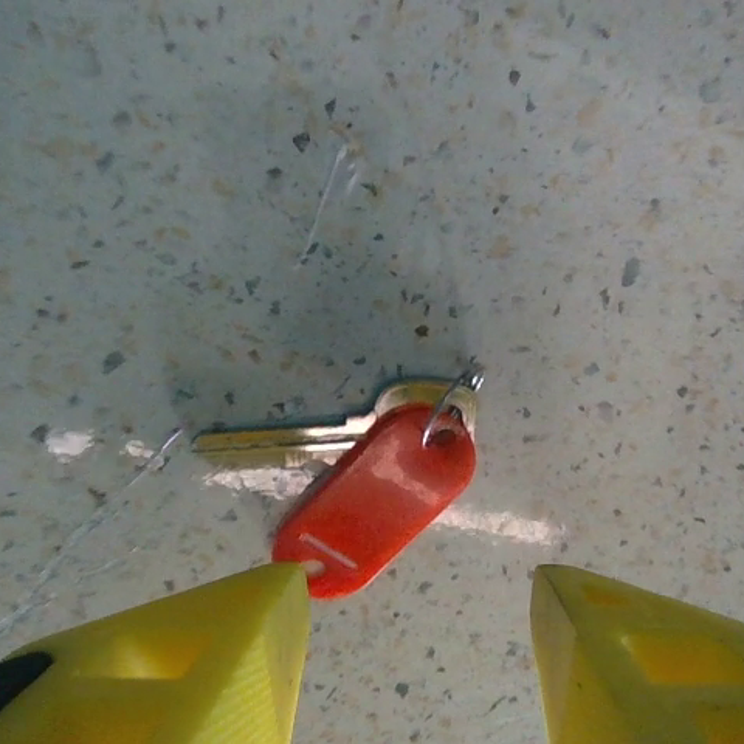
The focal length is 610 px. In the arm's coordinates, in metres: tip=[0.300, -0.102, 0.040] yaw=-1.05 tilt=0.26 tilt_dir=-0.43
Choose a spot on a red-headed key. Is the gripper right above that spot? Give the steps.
Red-headed key: at (396, 481)
Going straight down, the gripper lands at: (391, 505)
Gap right in the picture ≈ 0.001 m
Gap up in the picture ≈ 0.005 m
Picture right, in the arm's axes = (cos(yaw), sin(yaw)) = (cos(-1.05), sin(-1.05)) = (0.498, -0.867)
Picture up, in the arm's axes = (-sin(yaw), cos(yaw)) = (0.867, 0.498)
Move = gap right × picture right + gap up × picture up = 0.001 × (0.498, -0.867) + 0.005 × (0.867, 0.498) = (0.005, 0.002) m
New position = tip + move = (0.300, -0.102) + (0.005, 0.002) = (0.305, -0.100) m
Distance to move = √(0.005² + 0.002²) = 0.005 m
Lined up (within 0.02 m)? 0.005 < 0.02, so yes
